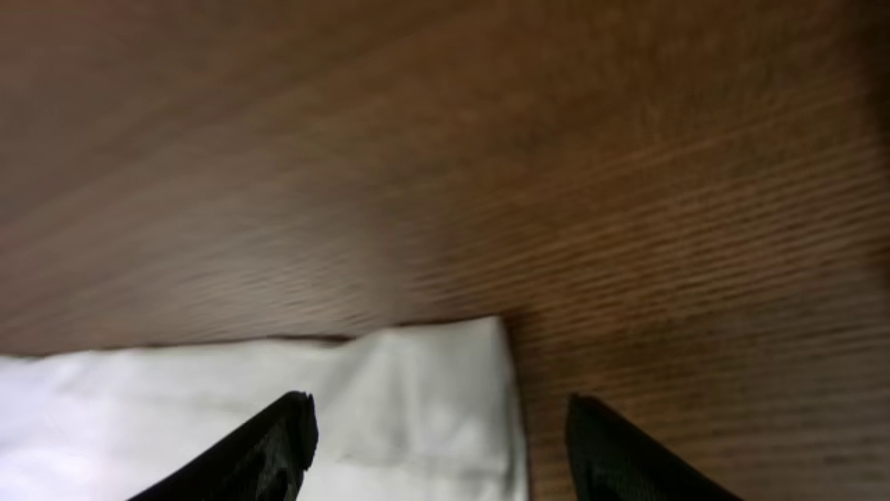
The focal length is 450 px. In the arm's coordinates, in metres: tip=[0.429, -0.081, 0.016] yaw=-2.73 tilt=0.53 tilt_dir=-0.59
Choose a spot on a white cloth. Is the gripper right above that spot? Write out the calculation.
White cloth: pixel (113, 415)
Spot straight below the gripper: (470, 382)
Error right in the picture ≈ -0.139 m
Error up in the picture ≈ -0.028 m
Picture right, in the arm's axes = (cos(yaw), sin(yaw)) = (cos(-2.73), sin(-2.73)) = (-0.916, -0.400)
Picture up, in the arm's axes = (-sin(yaw), cos(yaw)) = (0.400, -0.916)
Move = error right × picture right + error up × picture up = -0.139 × (-0.916, -0.400) + (-0.028) × (0.400, -0.916) = (0.116, 0.081) m
Goal = tip + move = (0.429, -0.081) + (0.116, 0.081) = (0.545, 0.000) m
Length of the move = √(0.116² + 0.081²) = 0.141 m
Lined up (within 0.02 m)? 0.141 ≥ 0.02, so no
